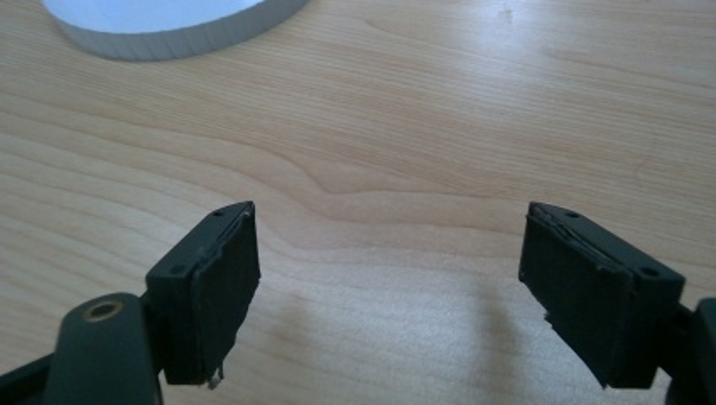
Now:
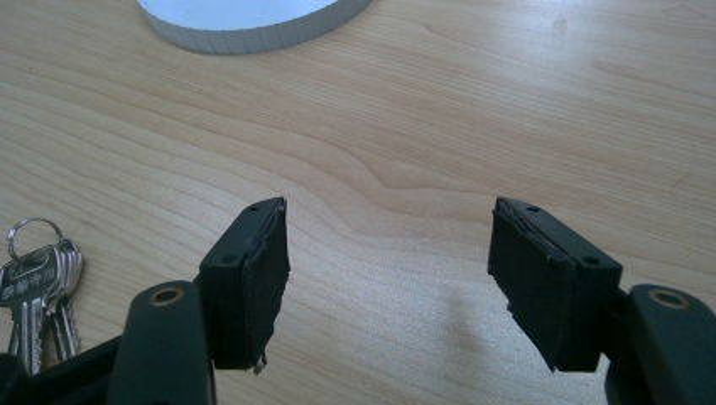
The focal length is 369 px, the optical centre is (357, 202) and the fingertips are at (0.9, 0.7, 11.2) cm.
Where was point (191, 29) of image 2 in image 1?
[106, 33]
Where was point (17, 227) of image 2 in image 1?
out of view
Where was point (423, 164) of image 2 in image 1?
[366, 165]
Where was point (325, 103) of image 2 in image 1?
[258, 106]
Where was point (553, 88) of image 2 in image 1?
[503, 77]
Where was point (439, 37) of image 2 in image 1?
[382, 32]
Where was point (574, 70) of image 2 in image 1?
[524, 57]
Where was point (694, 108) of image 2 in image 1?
[647, 90]
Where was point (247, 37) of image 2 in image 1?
[170, 40]
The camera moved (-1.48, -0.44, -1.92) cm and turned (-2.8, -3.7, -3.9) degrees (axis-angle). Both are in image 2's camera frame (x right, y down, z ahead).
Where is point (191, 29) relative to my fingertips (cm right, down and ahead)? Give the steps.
In image 1: (106, 33)
Lens distortion: small
Without the rotation = (106, 33) rotated by (2.8, 3.7, 3.9) degrees = (146, 2)
Disparity in x = 146 - 191 = -45 px
Pixels from centre = 146 - 357 = -211 px
Depth = (focal length * move right - pixels from centre * move ahead) / disparity = (369 * (-1.48) - (-211) * (-1.92)) / (-45) = (-546.12 - 405.12) / (-45) = -951.24 / (-45) = 21.1 cm
Right of the camera ≈ -9.6 cm
Down from the camera ≈ -10.0 cm
From the fingertips = (right, down, depth) - fingertips = (-9.6, -10.0, 21.1) - (0.9, 0.7, 11.2) = (-10.5, -10.7, 9.9) cm
Between the fingers? no
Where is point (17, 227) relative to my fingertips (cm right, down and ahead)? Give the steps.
In image 1: out of view, so can't triangulate
Estimated depth ≈ 15.9 cm
Right of the camera ≈ -14.8 cm
Down from the camera ≈ 1.1 cm
From the fingertips = (right, down, depth) - fingertips = (-14.8, 1.1, 15.9) - (0.9, 0.7, 11.2) = (-15.7, 0.4, 4.7) cm
Between the fingers? no
